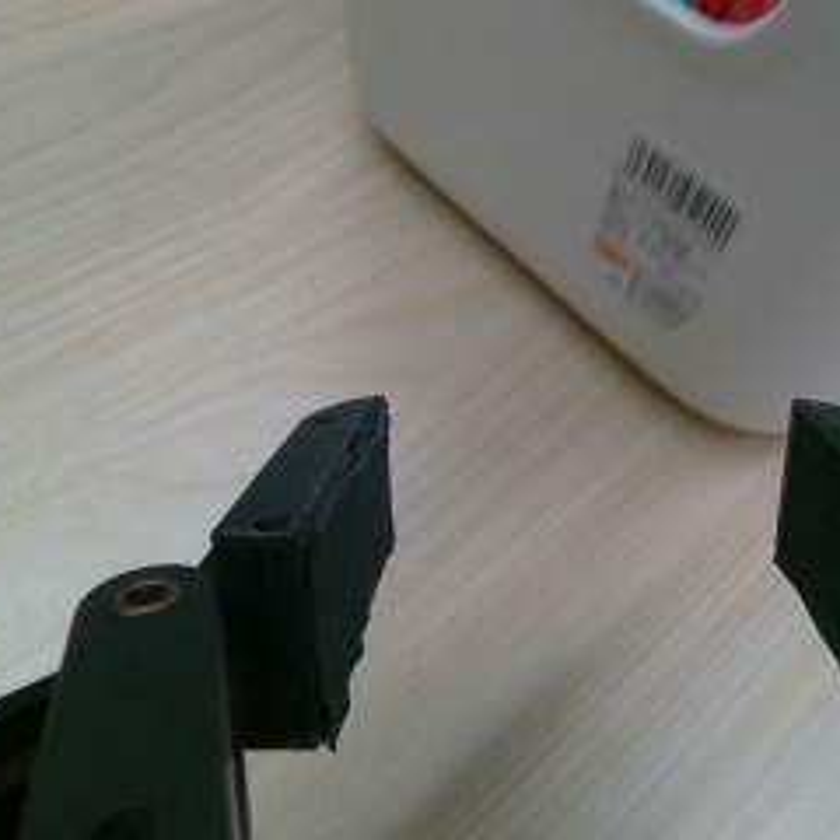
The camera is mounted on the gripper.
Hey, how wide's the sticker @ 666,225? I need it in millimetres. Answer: 25 mm
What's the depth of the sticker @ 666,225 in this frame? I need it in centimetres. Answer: 13.9 cm
